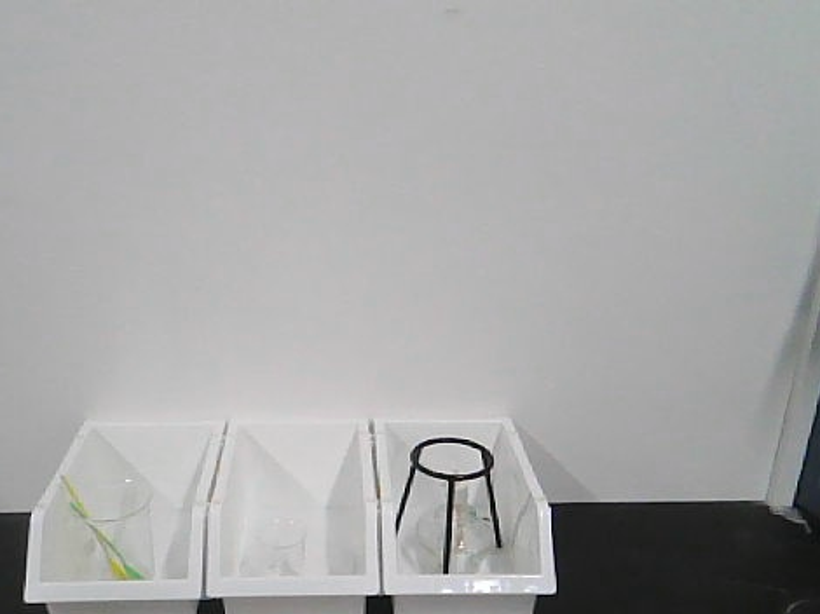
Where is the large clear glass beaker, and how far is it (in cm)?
(117, 515), 95.7 cm
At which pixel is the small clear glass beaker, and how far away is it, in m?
(285, 538), 0.920 m
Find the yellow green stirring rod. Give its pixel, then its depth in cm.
(121, 566), 86.0 cm
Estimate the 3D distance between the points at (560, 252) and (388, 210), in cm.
18.3
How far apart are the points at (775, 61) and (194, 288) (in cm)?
60.2
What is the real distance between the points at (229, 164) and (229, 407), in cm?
25.7
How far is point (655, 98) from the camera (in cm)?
82.7
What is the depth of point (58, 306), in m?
0.894
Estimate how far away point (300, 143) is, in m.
0.831
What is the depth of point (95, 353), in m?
0.909
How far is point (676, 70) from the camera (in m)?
0.816
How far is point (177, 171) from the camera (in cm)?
83.9
